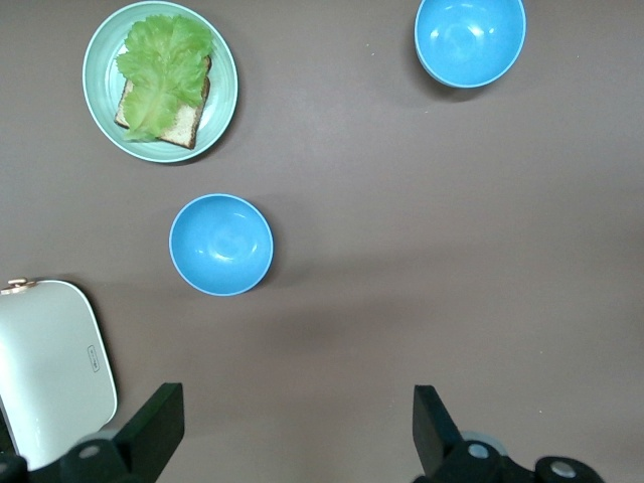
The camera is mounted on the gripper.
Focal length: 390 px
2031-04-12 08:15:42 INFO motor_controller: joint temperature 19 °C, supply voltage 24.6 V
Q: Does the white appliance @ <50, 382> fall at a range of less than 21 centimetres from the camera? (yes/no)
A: no
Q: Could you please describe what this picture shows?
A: The picture shows a grey-brown surface seen from above, with two blue bowls, a pale green plate holding bread and lettuce, a rounded white object at the left, and black gripper fingers at the lower edge.
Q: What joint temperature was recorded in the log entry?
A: The recorded joint temperature was 19 °C.
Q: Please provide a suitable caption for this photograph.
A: A robotic gripper is positioned over a table with bowls, a plate of food and a white object.
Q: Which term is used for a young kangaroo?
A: A joey
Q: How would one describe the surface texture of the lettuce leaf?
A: Ruffled and crinkled
